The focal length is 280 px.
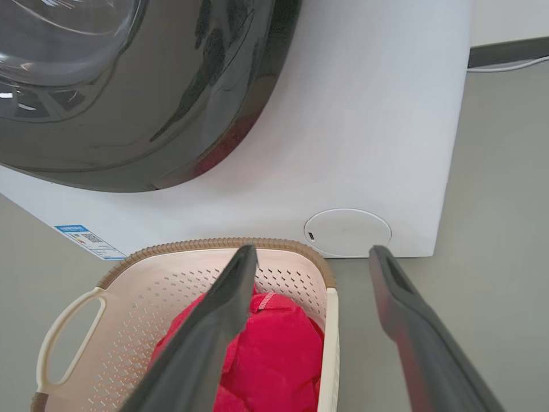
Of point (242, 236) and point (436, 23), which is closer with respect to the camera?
point (436, 23)

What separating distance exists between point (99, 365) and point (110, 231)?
189 mm

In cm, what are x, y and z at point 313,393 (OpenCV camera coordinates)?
(4.0, 19.2, 28.0)

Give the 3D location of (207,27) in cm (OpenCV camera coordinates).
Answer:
(-3.1, -8.4, 13.4)

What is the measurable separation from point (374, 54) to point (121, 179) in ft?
0.742

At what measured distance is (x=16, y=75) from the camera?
23.4 centimetres

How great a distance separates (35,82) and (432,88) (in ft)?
0.964

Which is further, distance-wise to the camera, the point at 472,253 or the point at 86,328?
the point at 86,328

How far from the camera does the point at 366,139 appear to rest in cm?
20.4

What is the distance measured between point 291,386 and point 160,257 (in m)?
0.207

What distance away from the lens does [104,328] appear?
33.2 centimetres

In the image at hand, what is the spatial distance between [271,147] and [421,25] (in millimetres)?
131

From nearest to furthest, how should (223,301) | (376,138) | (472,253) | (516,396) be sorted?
(223,301) < (376,138) < (516,396) < (472,253)

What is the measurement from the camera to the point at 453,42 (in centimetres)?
13.9

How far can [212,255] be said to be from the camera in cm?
33.0

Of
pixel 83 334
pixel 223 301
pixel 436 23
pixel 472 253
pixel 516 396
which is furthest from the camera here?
pixel 83 334

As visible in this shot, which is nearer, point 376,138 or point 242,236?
point 376,138

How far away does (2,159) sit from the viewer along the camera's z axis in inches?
11.06

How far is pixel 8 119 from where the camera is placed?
9.99 inches

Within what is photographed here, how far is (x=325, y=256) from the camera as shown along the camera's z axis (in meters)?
0.377

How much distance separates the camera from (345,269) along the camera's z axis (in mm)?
401

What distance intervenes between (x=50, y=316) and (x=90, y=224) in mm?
266

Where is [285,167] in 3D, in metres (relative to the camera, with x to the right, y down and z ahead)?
(0.010, -0.033, 0.246)
